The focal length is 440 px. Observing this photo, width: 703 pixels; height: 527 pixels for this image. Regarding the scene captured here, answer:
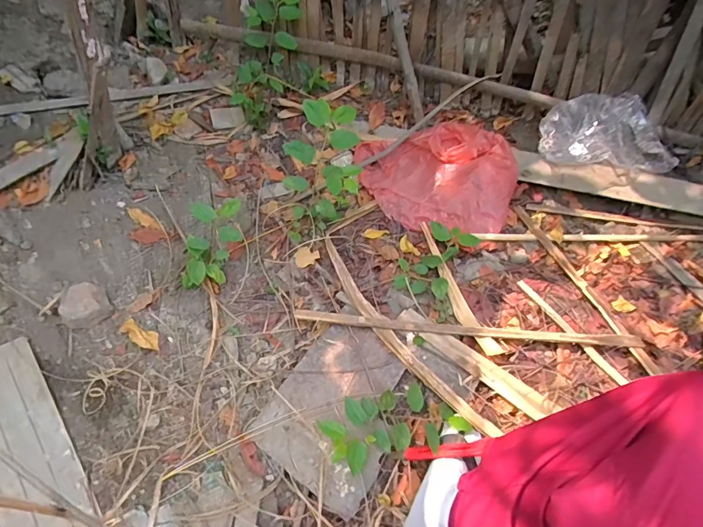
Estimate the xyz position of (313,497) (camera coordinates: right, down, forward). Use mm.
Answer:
(-60, 368, 696)

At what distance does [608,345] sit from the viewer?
897 millimetres

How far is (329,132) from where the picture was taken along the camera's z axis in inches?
44.03

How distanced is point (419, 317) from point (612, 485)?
0.466m

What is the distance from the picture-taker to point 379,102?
1243mm

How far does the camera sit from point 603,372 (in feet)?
2.817

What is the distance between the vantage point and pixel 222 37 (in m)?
1.284

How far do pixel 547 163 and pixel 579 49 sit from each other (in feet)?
0.918

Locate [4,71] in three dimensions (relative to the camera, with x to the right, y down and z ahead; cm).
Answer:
(-82.3, -45.6, 105.1)

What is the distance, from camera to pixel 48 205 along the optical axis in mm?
913

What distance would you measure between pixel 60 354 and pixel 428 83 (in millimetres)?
1105

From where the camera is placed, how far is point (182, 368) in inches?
30.59

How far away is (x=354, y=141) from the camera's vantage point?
1124 mm

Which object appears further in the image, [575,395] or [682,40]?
[682,40]

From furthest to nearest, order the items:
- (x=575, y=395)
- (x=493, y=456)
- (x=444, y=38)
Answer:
(x=444, y=38), (x=575, y=395), (x=493, y=456)

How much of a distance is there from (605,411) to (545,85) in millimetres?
968

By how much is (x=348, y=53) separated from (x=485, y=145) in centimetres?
45.3

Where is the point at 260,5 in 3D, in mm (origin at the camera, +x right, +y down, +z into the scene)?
(-244, -691, 1186)

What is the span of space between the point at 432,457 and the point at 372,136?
81.5cm

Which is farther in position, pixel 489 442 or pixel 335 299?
pixel 335 299

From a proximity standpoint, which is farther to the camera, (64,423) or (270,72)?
(270,72)

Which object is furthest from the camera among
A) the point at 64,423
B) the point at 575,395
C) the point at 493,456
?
the point at 575,395

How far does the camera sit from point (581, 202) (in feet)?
3.627
